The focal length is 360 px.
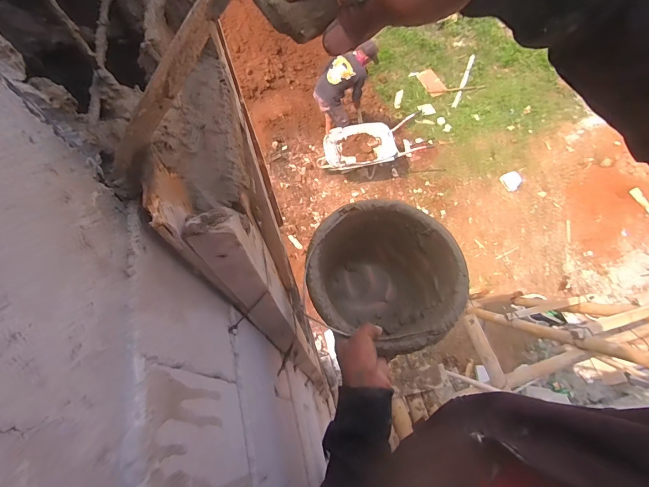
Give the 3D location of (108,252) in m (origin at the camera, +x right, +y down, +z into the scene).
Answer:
(-0.128, 0.005, 0.211)

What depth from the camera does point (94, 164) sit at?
0.726 feet

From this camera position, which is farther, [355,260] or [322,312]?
[355,260]

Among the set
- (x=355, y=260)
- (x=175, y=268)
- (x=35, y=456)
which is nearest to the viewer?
(x=35, y=456)

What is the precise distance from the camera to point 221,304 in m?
0.395

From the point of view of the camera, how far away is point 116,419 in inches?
7.05

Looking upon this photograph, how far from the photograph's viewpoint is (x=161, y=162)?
26.0 centimetres

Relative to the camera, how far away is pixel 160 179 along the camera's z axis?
0.816 ft

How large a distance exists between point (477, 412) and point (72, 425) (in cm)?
35.9

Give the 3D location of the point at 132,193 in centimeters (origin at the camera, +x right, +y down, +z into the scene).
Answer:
(-13.5, -3.5, 25.0)

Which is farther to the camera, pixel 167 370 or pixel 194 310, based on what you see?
pixel 194 310

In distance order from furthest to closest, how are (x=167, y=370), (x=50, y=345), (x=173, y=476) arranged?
(x=167, y=370), (x=173, y=476), (x=50, y=345)

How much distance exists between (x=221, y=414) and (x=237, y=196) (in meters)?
0.196

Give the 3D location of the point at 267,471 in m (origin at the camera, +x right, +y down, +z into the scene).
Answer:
(-0.064, 0.255, 0.398)

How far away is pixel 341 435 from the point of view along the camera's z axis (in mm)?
423

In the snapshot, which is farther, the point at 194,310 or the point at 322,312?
the point at 322,312

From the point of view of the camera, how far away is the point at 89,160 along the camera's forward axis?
218mm

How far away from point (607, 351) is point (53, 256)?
5.627 feet

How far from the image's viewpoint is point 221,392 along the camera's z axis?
331 millimetres

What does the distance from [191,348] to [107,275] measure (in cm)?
10.5

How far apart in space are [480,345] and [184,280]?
4.790 feet

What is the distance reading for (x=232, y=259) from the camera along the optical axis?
0.306 metres

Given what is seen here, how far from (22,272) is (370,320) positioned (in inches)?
23.29
